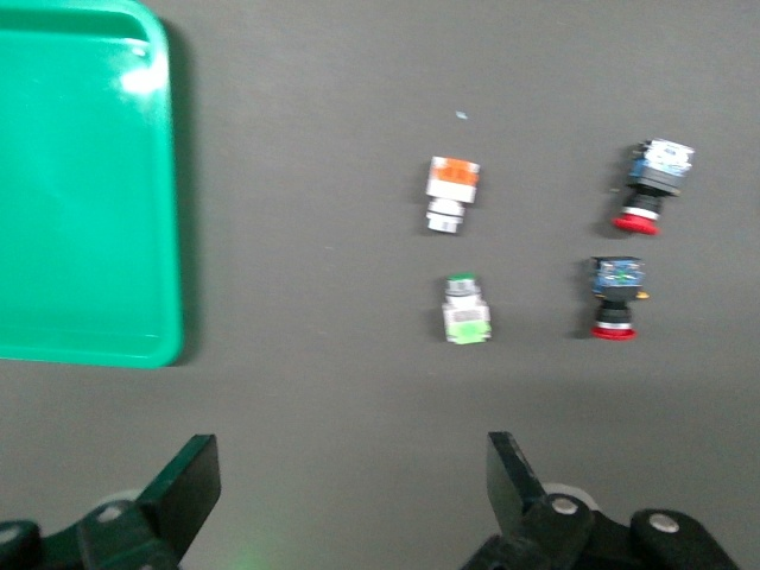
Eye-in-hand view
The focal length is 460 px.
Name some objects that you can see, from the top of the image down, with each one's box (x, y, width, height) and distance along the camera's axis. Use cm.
- green plastic tray: [0, 0, 182, 368], 45.9 cm
- white and orange connector: [426, 157, 54, 77], 39.8 cm
- white and green connector: [443, 273, 49, 71], 42.5 cm

